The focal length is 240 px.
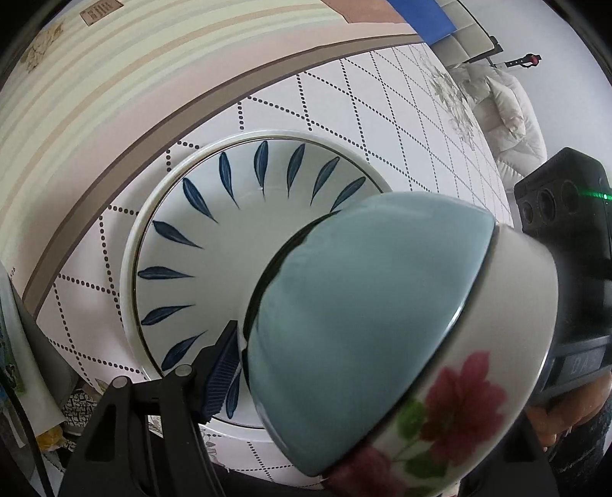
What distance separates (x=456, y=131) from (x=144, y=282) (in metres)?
0.42

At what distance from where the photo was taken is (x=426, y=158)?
0.24 m

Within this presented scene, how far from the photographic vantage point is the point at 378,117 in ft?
0.68

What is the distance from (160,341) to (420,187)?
10.64 inches

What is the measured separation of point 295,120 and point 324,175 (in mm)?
73

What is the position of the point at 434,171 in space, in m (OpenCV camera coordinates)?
(0.157, -0.096, 0.245)

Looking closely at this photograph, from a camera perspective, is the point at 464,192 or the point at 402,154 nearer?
the point at 402,154

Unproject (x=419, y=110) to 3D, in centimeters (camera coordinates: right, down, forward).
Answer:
(14.6, -18.1, 23.9)

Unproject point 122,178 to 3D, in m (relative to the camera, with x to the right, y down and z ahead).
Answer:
(-0.122, -0.048, 0.116)

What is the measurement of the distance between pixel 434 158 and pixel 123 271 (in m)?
0.32

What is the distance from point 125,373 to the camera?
112 mm

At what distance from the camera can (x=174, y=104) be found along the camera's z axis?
0.13 m

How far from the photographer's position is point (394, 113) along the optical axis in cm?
21.7

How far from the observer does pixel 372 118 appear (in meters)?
0.20

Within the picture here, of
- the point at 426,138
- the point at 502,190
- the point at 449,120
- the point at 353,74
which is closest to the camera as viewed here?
the point at 353,74

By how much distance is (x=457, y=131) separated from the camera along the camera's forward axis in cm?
28.2

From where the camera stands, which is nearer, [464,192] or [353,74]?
[353,74]

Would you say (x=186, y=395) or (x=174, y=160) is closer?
(x=186, y=395)

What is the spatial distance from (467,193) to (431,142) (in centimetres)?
10.6

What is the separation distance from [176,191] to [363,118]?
18.4cm

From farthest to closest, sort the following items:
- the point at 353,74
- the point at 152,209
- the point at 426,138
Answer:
the point at 426,138 > the point at 353,74 > the point at 152,209

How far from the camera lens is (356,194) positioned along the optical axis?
5.67 inches

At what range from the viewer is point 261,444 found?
154 millimetres
